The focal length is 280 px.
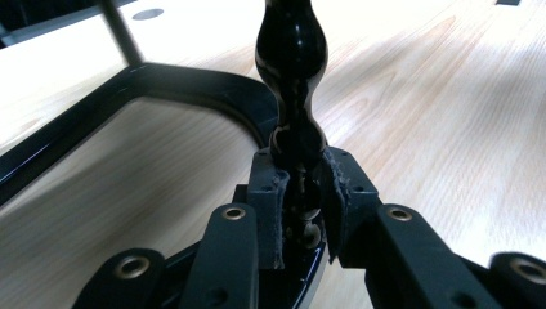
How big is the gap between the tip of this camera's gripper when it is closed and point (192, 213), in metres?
0.08

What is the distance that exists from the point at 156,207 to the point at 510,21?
380 mm

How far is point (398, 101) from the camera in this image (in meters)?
0.22

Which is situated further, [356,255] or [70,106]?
[70,106]

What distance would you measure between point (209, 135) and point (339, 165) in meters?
0.14

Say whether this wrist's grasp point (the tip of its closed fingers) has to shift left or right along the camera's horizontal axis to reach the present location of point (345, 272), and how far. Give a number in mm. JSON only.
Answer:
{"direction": "right", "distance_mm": 25}

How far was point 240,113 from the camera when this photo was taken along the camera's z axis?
0.22m

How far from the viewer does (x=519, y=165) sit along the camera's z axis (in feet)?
0.54

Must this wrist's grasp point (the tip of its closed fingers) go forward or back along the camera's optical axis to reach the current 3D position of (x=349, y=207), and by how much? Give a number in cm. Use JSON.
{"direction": "back", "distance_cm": 3.9}

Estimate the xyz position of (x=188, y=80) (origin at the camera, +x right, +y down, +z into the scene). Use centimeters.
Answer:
(-7.8, -6.9, 25.8)

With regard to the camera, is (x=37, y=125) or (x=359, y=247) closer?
(x=359, y=247)

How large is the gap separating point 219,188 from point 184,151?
0.05m

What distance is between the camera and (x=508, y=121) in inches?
7.52

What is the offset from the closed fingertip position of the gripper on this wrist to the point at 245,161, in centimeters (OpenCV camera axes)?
(-2.9, -0.3, 7.8)

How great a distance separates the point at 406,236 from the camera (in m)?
0.06

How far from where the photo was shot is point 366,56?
27.0cm

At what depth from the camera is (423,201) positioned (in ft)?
0.51

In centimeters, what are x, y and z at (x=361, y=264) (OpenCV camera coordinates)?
(2.5, 3.1, 7.9)

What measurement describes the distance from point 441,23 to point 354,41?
0.326 ft

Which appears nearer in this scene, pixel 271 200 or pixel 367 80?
pixel 271 200

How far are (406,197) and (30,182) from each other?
0.26m

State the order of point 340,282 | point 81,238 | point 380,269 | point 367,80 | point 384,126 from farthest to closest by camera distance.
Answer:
point 367,80
point 384,126
point 81,238
point 340,282
point 380,269

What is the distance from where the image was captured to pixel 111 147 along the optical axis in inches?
8.55

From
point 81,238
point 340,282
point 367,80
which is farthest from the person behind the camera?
point 367,80

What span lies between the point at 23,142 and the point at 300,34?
0.819 ft

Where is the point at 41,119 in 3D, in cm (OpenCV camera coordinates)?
(-21.4, -3.3, 25.6)

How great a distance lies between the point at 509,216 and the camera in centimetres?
14.4
